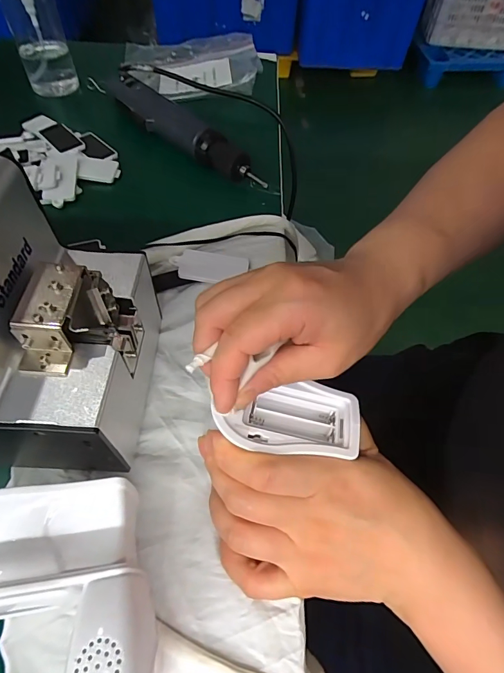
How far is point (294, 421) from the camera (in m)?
0.224
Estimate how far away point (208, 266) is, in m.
0.339
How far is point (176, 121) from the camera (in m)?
0.430
